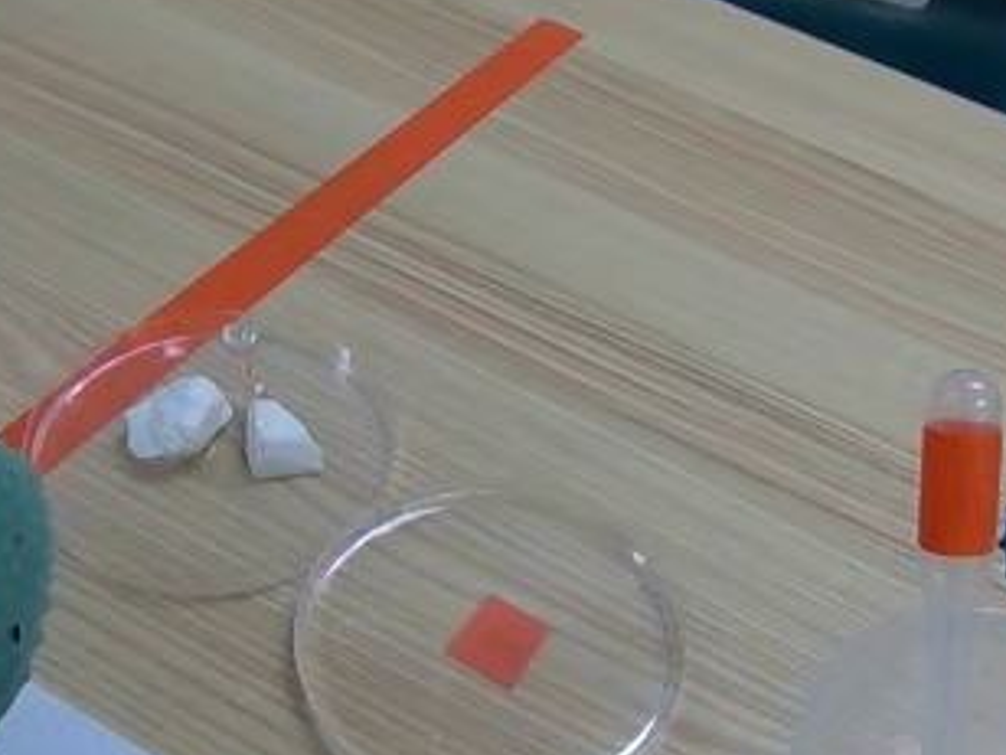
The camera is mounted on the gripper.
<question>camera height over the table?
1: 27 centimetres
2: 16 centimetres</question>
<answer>1</answer>
